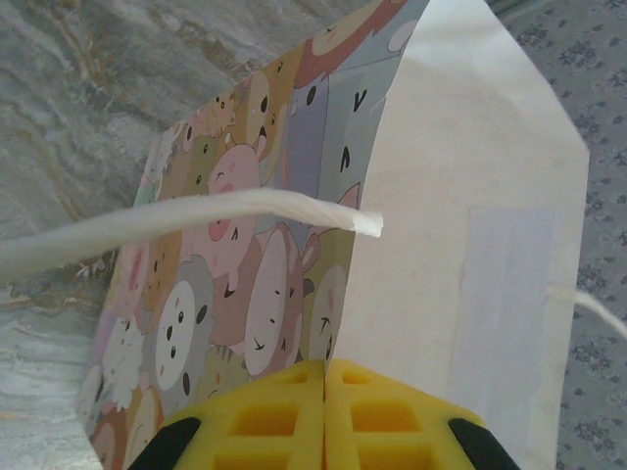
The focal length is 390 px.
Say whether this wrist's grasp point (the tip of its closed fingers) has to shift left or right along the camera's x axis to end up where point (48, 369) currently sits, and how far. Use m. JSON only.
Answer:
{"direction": "left", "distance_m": 0.203}

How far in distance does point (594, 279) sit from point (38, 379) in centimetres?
68.4

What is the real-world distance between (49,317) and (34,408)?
0.216 ft

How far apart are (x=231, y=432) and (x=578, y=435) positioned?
2.337 ft

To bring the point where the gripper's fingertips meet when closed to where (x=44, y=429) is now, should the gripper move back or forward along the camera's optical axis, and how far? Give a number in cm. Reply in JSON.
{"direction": "forward", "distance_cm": 18.9}

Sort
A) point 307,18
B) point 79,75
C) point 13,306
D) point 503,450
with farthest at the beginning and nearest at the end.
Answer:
point 307,18 > point 79,75 > point 13,306 > point 503,450

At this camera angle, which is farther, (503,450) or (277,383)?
(277,383)

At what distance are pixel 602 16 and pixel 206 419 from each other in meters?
0.760

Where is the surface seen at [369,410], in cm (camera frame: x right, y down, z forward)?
(0.9, 3.2, 7.0)

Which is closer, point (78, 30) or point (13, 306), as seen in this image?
point (13, 306)

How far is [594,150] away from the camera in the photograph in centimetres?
57.3

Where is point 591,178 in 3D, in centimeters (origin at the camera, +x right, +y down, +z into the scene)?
(41.3, -8.6, 57.5)

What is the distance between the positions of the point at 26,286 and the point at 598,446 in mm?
736

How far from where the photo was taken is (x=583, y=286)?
57.9 cm

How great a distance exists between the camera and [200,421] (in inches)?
2.43

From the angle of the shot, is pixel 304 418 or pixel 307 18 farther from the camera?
pixel 307 18

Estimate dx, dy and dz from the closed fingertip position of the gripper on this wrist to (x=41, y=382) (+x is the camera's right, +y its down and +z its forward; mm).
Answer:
(-206, 74, 189)

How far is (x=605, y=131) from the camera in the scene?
56.2 cm

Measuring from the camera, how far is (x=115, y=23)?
323 mm

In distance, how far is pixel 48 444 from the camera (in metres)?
0.283

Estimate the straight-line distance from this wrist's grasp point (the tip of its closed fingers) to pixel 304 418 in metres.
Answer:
0.031

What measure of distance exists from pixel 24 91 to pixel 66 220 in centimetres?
9.9

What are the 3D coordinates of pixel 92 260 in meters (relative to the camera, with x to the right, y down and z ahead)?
(-0.181, 0.020, 0.306)

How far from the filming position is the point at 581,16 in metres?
0.588

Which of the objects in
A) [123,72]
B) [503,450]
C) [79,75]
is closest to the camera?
[503,450]

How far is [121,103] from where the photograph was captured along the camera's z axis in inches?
12.76

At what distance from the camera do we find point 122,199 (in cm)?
32.1
